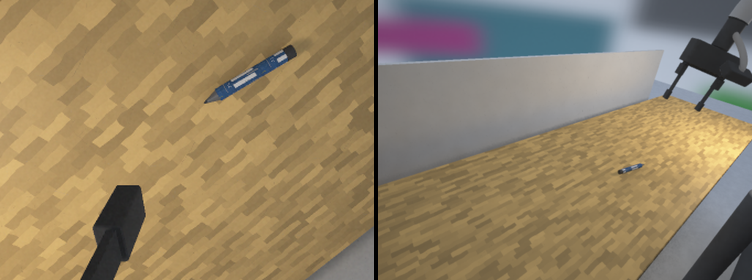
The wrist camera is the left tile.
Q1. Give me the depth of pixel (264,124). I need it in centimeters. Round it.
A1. That's 43cm.

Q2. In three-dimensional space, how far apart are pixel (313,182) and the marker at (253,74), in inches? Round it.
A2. That's roughly 8in.

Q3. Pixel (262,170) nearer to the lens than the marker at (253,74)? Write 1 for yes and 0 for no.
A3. 0

